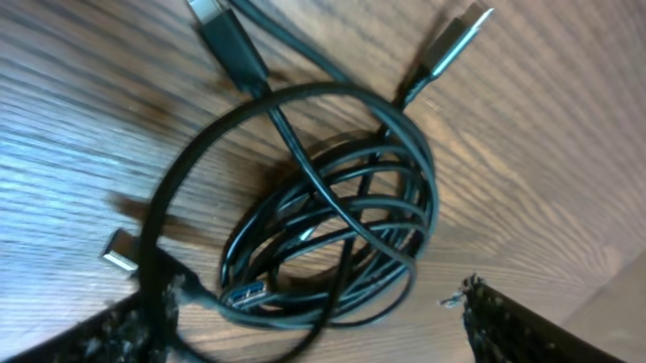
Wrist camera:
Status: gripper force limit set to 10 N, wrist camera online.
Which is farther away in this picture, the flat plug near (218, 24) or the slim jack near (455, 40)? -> the slim jack
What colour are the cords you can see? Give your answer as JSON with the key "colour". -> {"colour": "black"}
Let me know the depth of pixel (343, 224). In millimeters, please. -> 174 mm
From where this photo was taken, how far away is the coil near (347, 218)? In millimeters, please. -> 137 mm
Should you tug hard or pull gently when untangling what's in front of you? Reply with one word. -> Gently
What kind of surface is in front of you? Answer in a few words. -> A wood-grain surface
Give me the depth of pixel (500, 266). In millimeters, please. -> 329 mm
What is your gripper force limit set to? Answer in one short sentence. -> My gripper force limit is set to 10 N.
